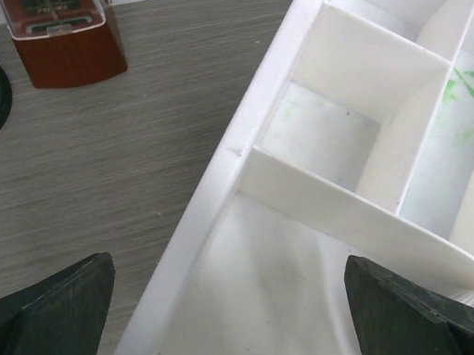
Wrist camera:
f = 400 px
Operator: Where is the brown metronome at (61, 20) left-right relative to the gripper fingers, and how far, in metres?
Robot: 0.140 m to the left.
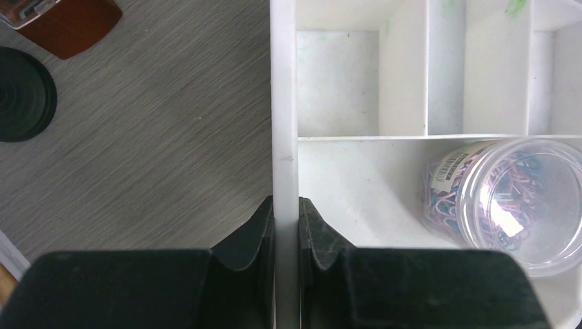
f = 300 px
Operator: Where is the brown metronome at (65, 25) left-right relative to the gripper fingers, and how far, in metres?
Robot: 0.234 m to the left.
